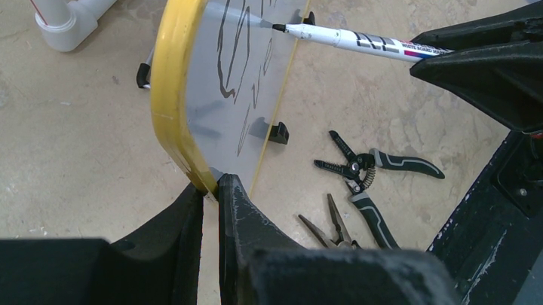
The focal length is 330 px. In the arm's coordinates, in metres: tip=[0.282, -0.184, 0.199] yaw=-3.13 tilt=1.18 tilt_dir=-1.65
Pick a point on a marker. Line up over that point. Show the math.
Marker: pixel (383, 47)
Spot straight below the gripper: (185, 210)
Error right in the picture ≈ 0.088 m
Error up in the picture ≈ 0.073 m
Picture right, in the arm's axes = (cos(yaw), sin(yaw)) = (cos(-3.13), sin(-3.13)) = (-1.000, -0.012)
Picture up, in the arm's axes = (-sin(yaw), cos(yaw)) = (0.012, -1.000)
Move = error right · picture right + error up · picture up = 0.088 · (-1.000, -0.012) + 0.073 · (0.012, -1.000) = (-0.087, -0.074) m
Target = tip + move = (0.282, -0.184) + (-0.087, -0.074) = (0.195, -0.258) m
Distance to move = √((-0.087)² + (-0.074)²) = 0.114 m
Already lined up (within 0.02 m)? 0.114 ≥ 0.02, so no
